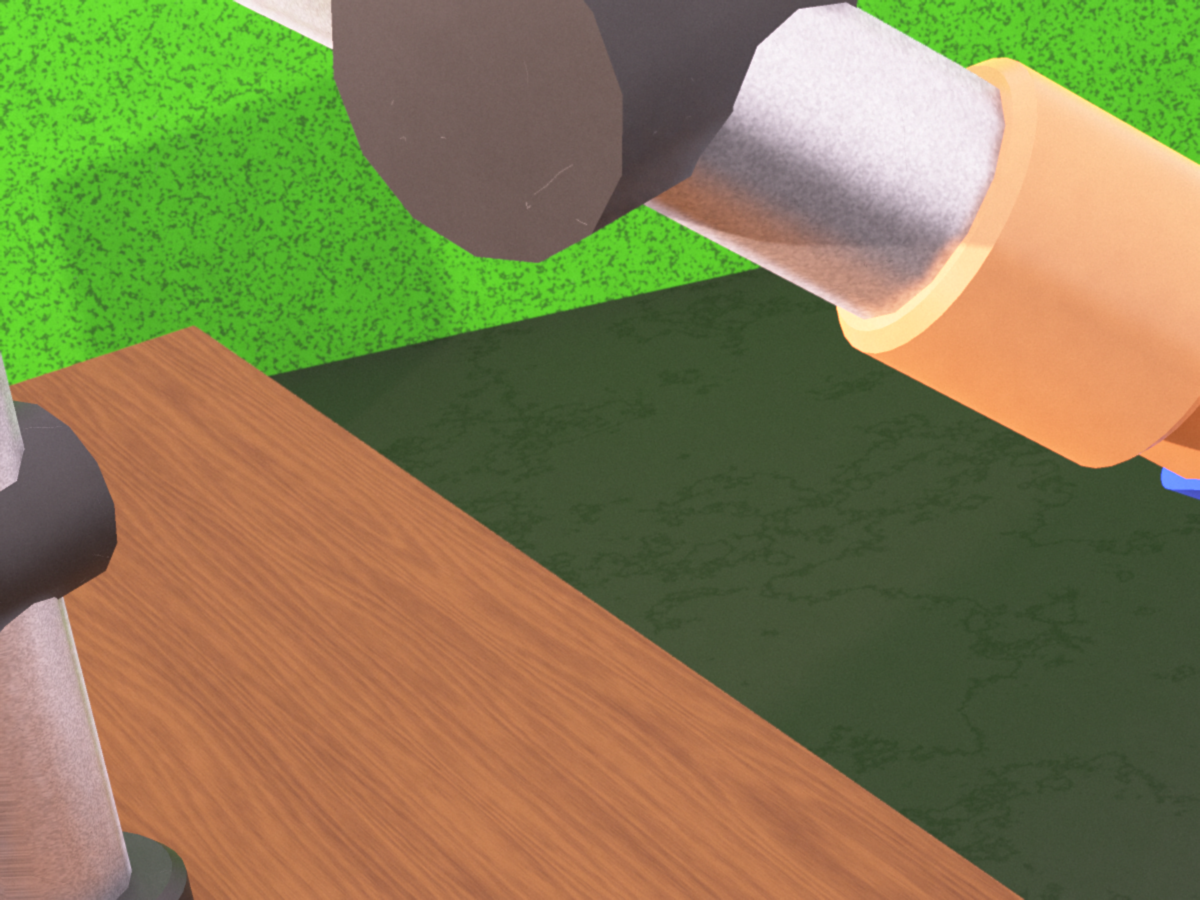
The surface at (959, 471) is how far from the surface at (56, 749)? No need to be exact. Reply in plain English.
The 3D distance between the surface at (56, 749) and the surface at (959, 471) comes to 90in.

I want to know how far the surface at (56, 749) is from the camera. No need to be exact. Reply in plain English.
From where the picture was taken, the surface at (56, 749) is about 41in away.

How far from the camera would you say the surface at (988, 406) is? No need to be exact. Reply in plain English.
The z-distance from the camera to the surface at (988, 406) is 24in.

